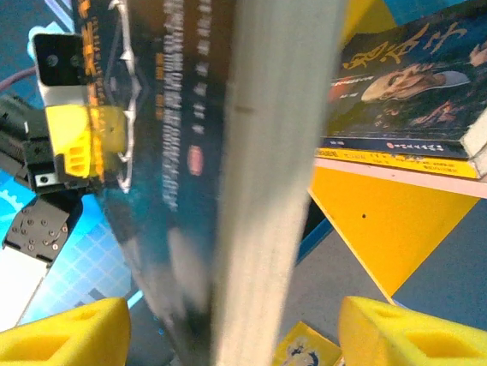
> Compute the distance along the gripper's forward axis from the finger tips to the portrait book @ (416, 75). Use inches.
7.0 inches.
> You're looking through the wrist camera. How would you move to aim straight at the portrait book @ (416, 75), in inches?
5.1 inches right / 1.6 inches up.
